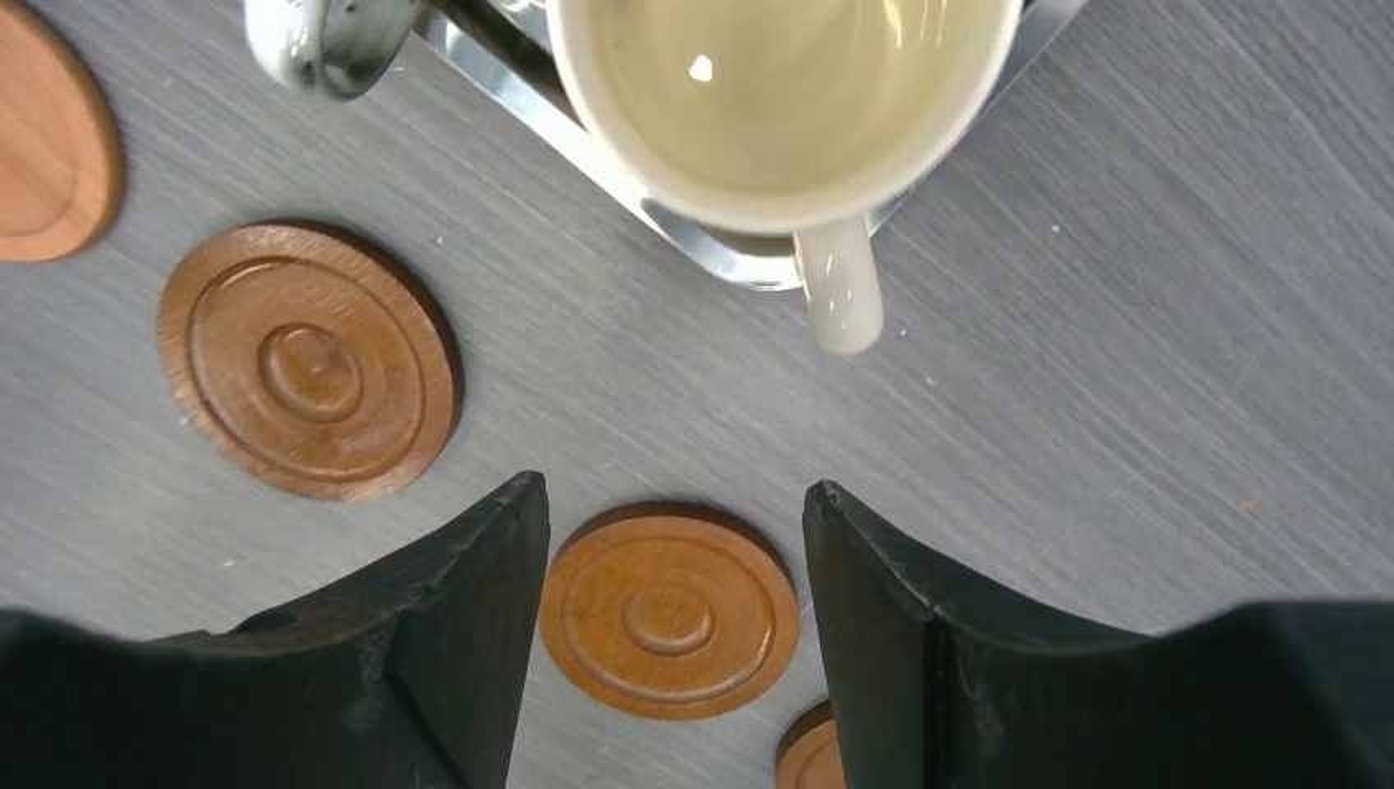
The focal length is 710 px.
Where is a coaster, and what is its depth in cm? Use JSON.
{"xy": [303, 341], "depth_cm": 25.7}
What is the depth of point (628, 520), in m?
0.277
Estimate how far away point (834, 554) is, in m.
0.117
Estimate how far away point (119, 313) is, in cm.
26.4
